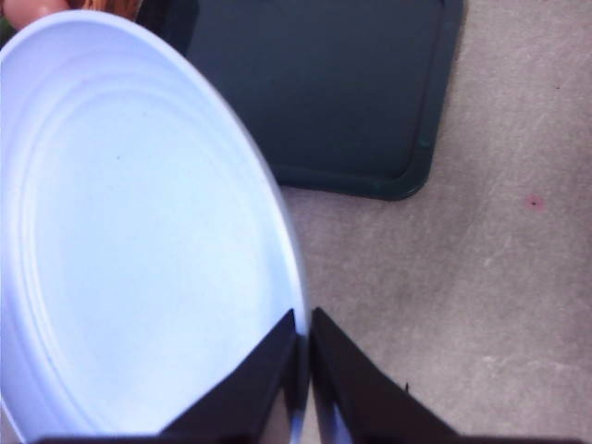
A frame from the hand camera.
farther from viewpoint the plate @ <140, 232> vs the point at <363, 337> = point at <363, 337>
sensor-to-point at <446, 158> distance (inches) = 11
the point at <544, 99> z distance from camera (inches) = 10
depth reading for the point at <106, 162> (inches) = 6
the point at <367, 282> observed depth (inches) = 11
the point at <18, 162> depth from viewpoint (inches) = 7
